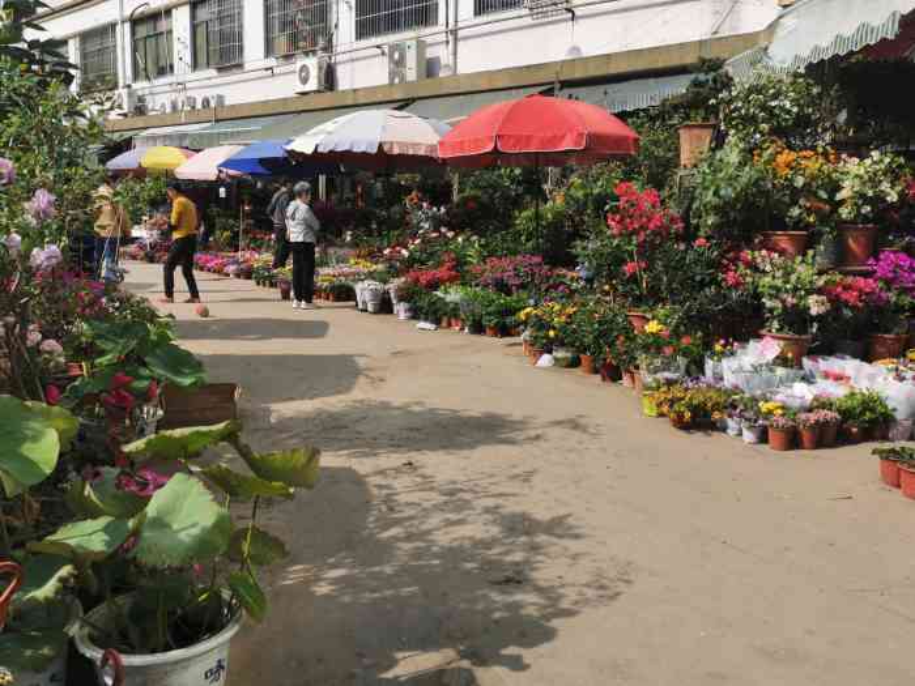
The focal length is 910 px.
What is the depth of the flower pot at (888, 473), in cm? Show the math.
Endpoints: (889, 459), (889, 486)
Real span ≈ 16.5 cm
Span in pixels = 486 - 459 = 27 px
Distance from the camera = focal length · real span / span in pixels = 910 · 16.5 / 27 = 556.1 cm
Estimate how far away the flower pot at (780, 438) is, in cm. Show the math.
Endpoints: (767, 436), (794, 436)
Real span ≈ 18.8 cm
Span in pixels = 794 - 767 = 27 px
Distance from the camera = focal length · real span / span in pixels = 910 · 18.8 / 27 = 633.6 cm
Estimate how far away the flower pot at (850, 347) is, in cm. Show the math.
Endpoints: (836, 347), (865, 350)
Real span ≈ 25.4 cm
Span in pixels = √((865 - 836)² + (350 - 347)²) = 29 px
Distance from the camera = focal length · real span / span in pixels = 910 · 25.4 / 29 = 797.0 cm
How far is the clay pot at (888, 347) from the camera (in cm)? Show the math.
Endpoints: (869, 347), (905, 347)
Real span ≈ 31.3 cm
Span in pixels = 905 - 869 = 36 px
Distance from the camera = focal length · real span / span in pixels = 910 · 31.3 / 36 = 791.2 cm
